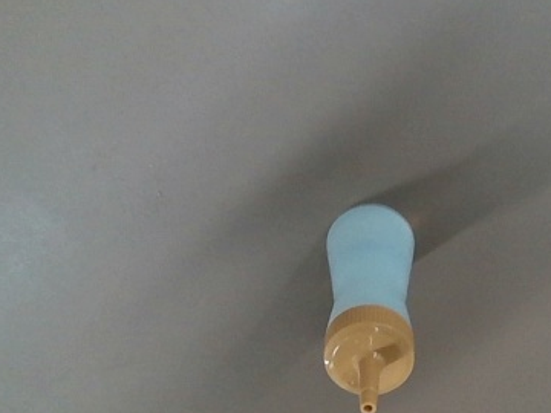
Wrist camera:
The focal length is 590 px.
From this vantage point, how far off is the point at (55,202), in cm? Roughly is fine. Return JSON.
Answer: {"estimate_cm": 51}
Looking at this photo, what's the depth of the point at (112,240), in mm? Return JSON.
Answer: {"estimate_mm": 516}
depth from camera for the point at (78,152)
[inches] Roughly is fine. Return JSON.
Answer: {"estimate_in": 19}
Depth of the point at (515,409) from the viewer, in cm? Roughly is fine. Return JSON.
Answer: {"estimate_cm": 52}
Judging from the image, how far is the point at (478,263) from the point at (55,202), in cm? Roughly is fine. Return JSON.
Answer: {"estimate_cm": 35}
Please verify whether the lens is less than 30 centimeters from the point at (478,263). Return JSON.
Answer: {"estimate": false}
